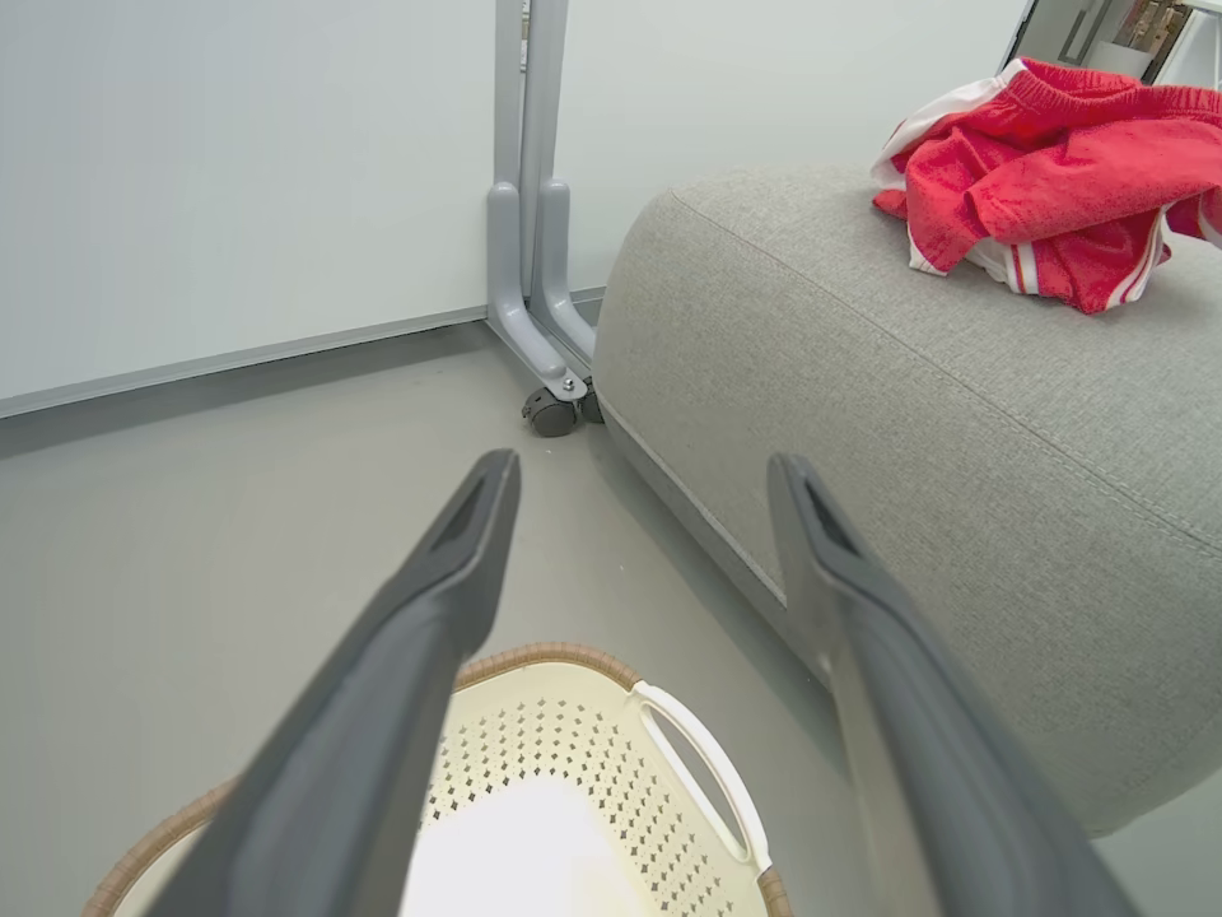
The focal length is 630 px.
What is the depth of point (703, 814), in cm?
34.0
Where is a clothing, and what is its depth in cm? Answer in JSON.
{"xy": [1045, 170], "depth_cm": 36.3}
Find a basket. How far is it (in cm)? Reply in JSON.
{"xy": [569, 819], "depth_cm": 43.7}
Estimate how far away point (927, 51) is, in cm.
99.1
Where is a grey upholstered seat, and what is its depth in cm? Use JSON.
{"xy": [1113, 475], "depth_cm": 31.2}
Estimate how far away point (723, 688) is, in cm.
54.2
